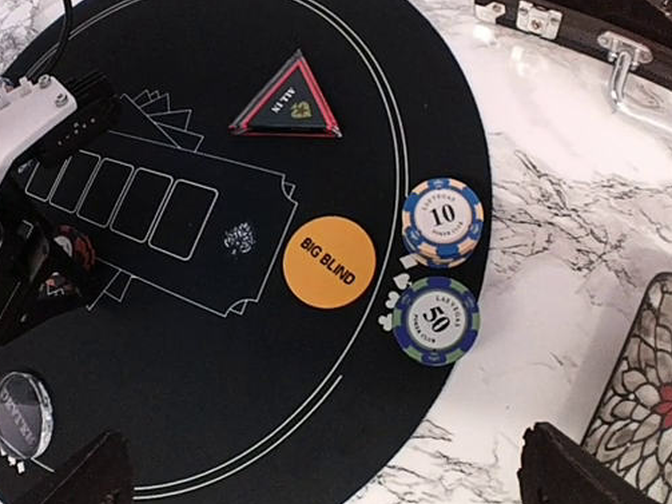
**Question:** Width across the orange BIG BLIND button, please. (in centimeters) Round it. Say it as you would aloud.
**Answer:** five centimetres

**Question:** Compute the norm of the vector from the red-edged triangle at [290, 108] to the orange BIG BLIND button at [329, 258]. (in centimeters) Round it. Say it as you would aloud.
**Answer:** ten centimetres

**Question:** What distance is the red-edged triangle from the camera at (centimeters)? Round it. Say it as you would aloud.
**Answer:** twenty-seven centimetres

